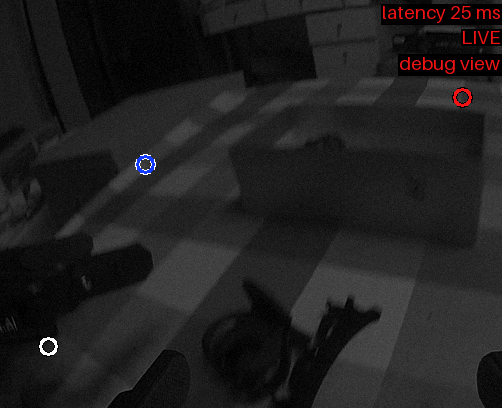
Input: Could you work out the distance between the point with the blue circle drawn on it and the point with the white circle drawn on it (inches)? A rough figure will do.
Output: 12 inches
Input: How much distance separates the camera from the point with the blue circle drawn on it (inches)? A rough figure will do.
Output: 20 inches
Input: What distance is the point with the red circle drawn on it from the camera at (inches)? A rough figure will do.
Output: 17 inches
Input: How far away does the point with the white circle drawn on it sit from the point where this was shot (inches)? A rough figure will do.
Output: 9 inches
